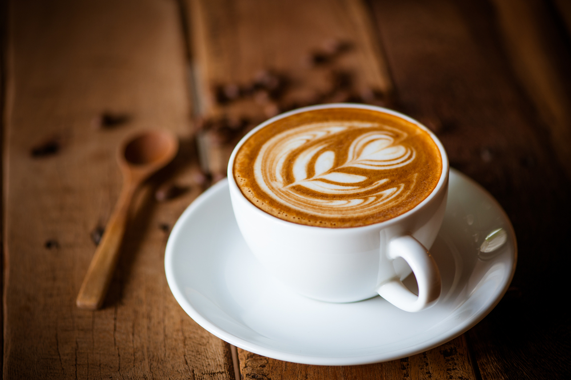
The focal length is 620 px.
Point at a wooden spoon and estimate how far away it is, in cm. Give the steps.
Position in the image: (134, 175)
Edge pixels: (84, 307), (156, 131)
Apparent span = sqrt((156 - 84)**2 + (307 - 131)**2) = 190 px
Physical span ~ 11.3 cm
Depth = focal length * physical span / apparent span = 620 * 11.3 / 190 = 36.9 cm
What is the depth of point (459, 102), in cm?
42.9
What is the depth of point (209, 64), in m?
0.481
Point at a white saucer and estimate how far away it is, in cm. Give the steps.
Position in the image: (336, 327)
Edge pixels: (173, 292), (510, 281)
Apparent span = sqrt((510 - 173)**2 + (292 - 281)**2) = 337 px
Physical span ~ 14.7 cm
Depth = focal length * physical span / apparent span = 620 * 14.7 / 337 = 27.0 cm
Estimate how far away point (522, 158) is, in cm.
37.6
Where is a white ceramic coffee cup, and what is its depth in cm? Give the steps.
Position in the image: (349, 246)
Edge pixels: (238, 225), (433, 259)
Apparent span = sqrt((433 - 238)**2 + (259 - 225)**2) = 198 px
Physical span ~ 8.1 cm
Depth = focal length * physical span / apparent span = 620 * 8.1 / 198 = 25.4 cm
